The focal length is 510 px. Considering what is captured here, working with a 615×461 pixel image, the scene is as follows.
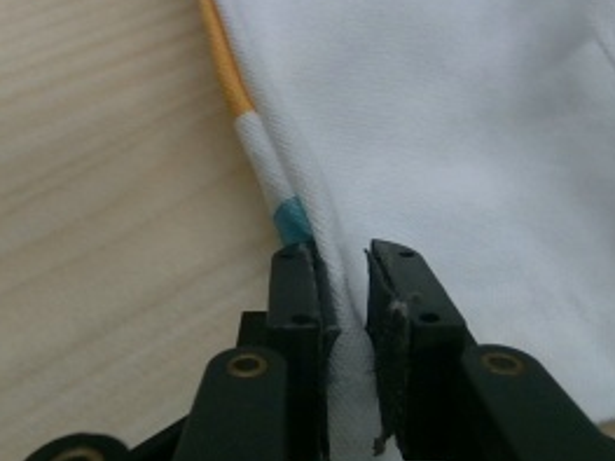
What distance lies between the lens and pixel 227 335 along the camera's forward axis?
4.66 inches

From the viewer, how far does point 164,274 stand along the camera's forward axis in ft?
0.40

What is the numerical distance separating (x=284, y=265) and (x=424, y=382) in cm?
3.2

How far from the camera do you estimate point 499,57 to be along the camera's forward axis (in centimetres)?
16.8

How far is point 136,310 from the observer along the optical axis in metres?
0.12

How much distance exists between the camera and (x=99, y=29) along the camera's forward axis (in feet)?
0.49

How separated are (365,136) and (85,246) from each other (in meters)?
0.08

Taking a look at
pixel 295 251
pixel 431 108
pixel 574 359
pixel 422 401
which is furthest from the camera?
pixel 431 108

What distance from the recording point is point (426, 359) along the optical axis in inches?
2.93

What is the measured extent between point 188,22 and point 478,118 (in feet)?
0.31

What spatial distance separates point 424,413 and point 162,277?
7.2 cm

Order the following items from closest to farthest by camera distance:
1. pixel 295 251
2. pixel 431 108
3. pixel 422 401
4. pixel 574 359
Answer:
pixel 422 401 < pixel 295 251 < pixel 574 359 < pixel 431 108

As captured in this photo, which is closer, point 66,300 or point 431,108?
point 66,300

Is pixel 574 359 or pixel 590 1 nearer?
pixel 574 359

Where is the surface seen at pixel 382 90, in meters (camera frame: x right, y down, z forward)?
(0.023, -0.043, 0.156)

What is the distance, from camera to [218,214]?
13.1 centimetres

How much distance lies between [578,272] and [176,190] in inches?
4.46

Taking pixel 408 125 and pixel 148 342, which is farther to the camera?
pixel 408 125

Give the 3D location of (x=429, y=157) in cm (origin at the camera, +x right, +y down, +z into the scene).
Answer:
(3.6, -2.1, 15.1)

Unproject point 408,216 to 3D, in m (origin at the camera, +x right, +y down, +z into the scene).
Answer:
(0.027, -0.004, 0.137)

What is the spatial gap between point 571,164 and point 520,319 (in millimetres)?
60

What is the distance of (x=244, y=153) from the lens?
0.447ft

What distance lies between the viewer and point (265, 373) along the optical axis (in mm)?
68
